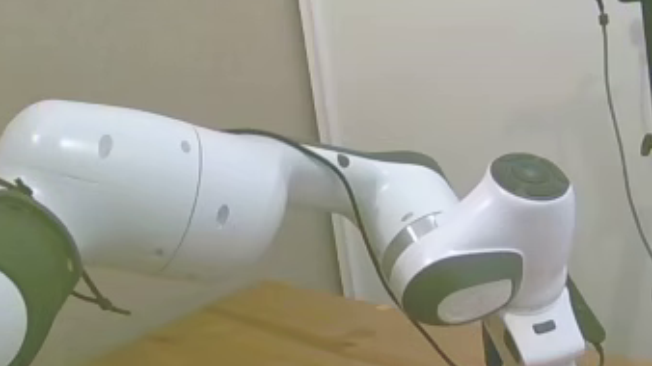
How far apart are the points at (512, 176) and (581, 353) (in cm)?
18.8
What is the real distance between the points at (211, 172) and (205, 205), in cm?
2.2
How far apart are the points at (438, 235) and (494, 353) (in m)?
0.302
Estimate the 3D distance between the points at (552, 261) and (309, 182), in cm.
22.5
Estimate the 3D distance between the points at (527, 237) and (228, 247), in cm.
26.9
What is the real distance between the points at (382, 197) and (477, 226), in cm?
10.1
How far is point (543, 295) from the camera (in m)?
0.700
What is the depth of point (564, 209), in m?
0.641
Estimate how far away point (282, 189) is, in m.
0.524
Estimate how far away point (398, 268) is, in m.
0.650
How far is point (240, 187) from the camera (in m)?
0.493
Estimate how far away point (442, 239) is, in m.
0.636
